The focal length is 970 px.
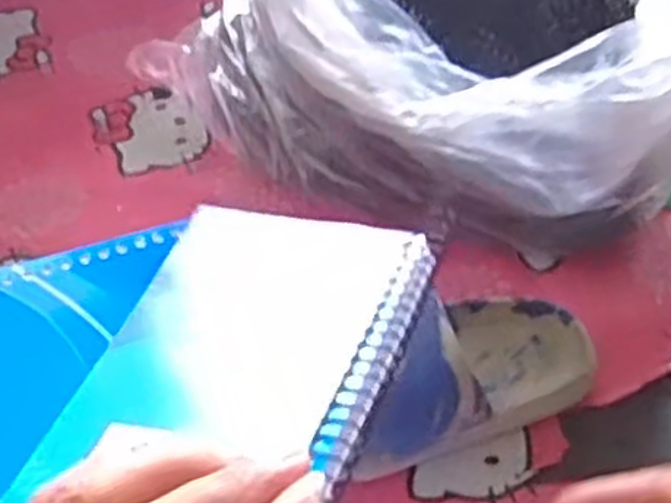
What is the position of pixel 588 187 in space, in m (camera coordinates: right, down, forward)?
(0.146, -0.037, 0.563)

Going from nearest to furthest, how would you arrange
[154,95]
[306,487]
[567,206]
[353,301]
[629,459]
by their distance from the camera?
[306,487]
[353,301]
[629,459]
[567,206]
[154,95]

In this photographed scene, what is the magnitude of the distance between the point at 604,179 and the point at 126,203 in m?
0.296

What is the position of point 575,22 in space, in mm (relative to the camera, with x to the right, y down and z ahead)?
(149, -142, 605)

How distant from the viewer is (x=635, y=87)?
0.535 meters

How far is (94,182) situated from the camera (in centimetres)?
63.7

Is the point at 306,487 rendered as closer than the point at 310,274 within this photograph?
Yes

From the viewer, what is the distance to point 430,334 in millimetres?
487

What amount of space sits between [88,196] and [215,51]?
14.0 centimetres

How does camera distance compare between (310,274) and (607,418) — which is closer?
(310,274)

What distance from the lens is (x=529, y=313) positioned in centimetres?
55.5

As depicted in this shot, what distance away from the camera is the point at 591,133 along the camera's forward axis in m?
0.536

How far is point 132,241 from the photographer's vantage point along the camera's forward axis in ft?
1.090

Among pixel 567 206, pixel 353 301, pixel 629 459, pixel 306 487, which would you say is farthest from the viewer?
pixel 567 206

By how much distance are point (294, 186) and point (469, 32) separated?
0.146 meters

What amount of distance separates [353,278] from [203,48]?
16.16 inches

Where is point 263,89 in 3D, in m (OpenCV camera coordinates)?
(-0.048, -0.107, 0.645)

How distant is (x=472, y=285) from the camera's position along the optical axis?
587mm

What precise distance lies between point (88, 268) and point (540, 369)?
298mm

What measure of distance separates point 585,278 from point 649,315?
4.3 centimetres

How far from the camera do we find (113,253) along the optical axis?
0.328 meters

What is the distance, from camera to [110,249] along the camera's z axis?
0.329 m

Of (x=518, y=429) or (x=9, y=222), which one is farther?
(x=9, y=222)
